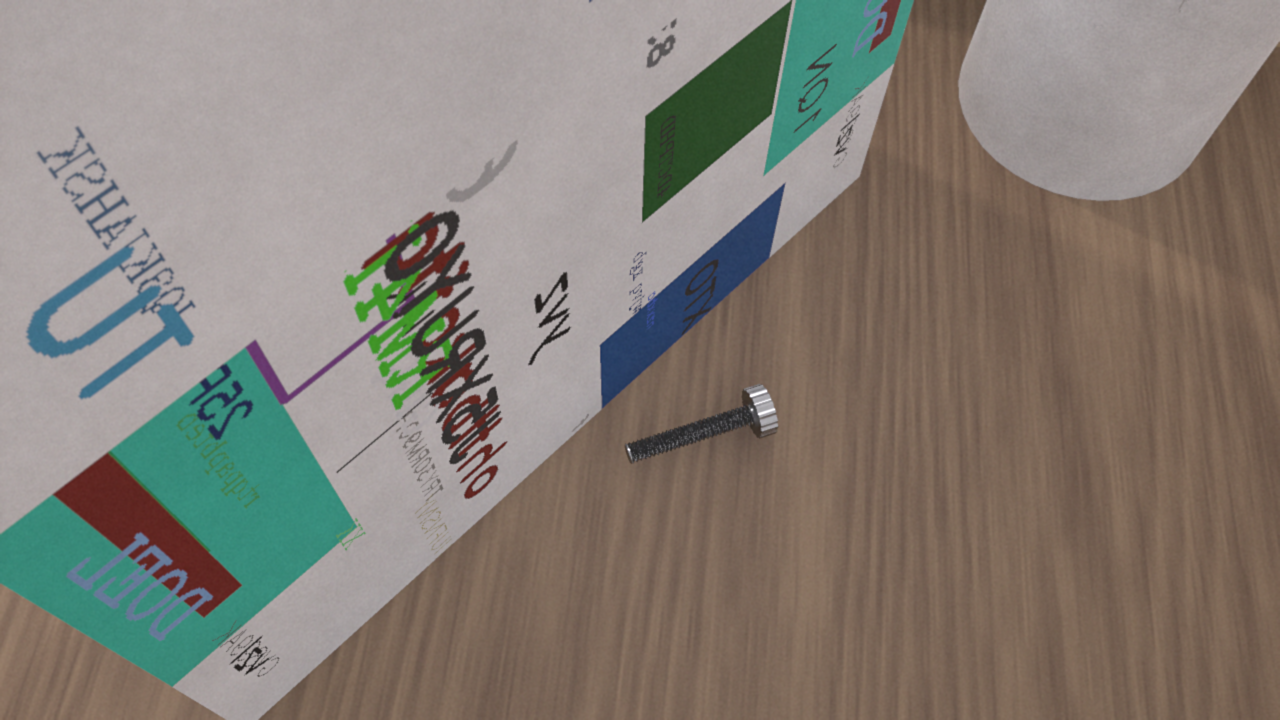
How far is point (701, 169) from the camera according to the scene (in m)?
0.22

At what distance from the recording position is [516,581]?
0.818ft

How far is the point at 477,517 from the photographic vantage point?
253 millimetres

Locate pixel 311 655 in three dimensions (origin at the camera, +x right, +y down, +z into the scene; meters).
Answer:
(-0.067, 0.060, 0.233)

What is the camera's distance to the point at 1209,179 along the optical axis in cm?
30.3

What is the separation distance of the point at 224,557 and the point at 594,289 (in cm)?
8.2

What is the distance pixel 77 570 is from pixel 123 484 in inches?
0.60

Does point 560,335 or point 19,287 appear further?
point 560,335

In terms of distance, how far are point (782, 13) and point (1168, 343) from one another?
14.3 centimetres

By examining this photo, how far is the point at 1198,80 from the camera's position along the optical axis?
0.848ft

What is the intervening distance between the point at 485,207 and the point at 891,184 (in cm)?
16.1

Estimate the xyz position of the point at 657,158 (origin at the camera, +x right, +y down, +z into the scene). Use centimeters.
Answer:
(0.3, -3.6, 20.1)

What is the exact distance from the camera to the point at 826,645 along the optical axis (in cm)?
24.4

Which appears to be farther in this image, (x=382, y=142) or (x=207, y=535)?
(x=207, y=535)

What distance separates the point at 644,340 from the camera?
25.9 cm

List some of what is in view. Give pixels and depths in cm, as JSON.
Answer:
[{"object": "bolt", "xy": [712, 426], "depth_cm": 25.9}]

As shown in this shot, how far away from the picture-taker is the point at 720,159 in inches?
8.78
